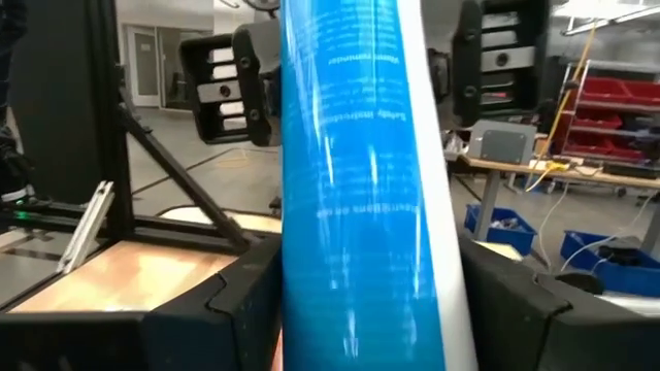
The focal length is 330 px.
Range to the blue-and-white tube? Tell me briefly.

Its depth is about 6.6cm.

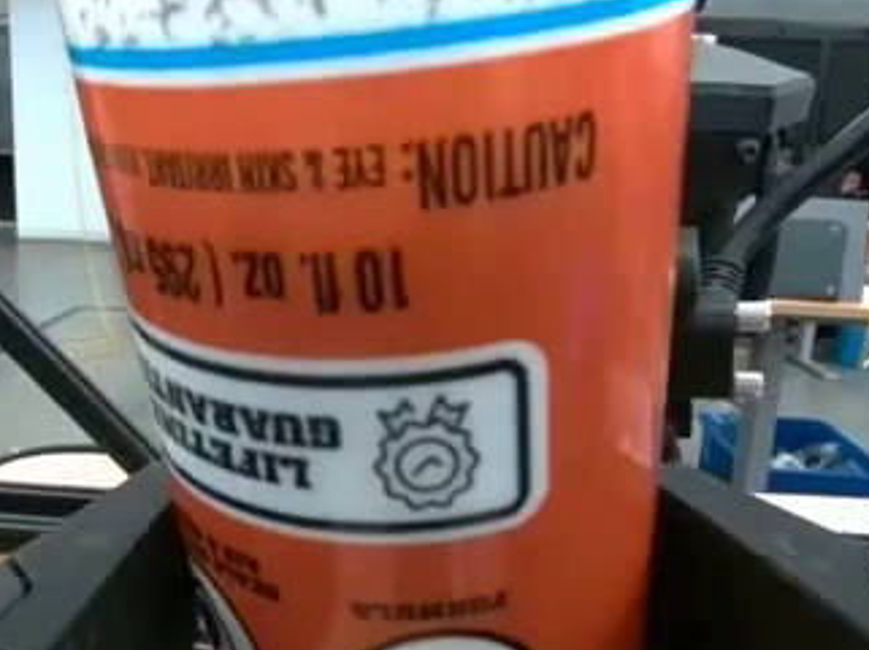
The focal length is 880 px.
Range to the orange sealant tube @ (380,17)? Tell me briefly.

Its depth is about 5.5cm.

